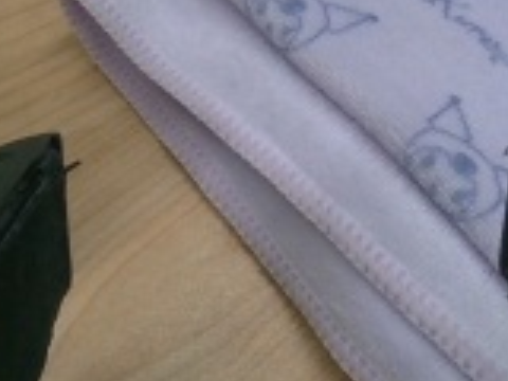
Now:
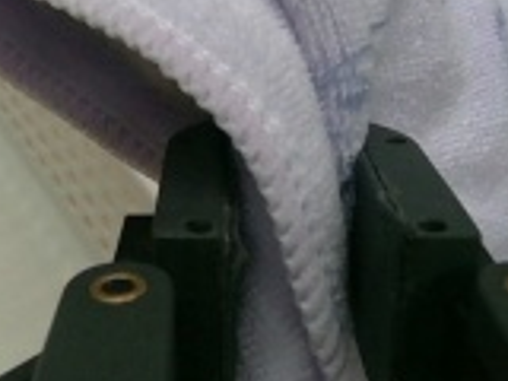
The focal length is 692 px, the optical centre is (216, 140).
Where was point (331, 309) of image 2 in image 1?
moved
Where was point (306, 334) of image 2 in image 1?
moved
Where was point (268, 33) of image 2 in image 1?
moved
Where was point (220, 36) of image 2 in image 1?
moved
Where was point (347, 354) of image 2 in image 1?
moved
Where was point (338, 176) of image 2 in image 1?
moved
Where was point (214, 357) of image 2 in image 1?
on the gripper
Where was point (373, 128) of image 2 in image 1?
moved
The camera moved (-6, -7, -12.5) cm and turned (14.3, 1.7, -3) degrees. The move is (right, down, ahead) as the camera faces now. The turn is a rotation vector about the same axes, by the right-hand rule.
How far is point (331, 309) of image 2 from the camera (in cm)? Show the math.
Match in image 1: it moved, so can't triangulate
Estimated depth ≈ 9.0 cm
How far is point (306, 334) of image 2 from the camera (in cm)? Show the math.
Match in image 1: it moved, so can't triangulate
Estimated depth ≈ 9.3 cm
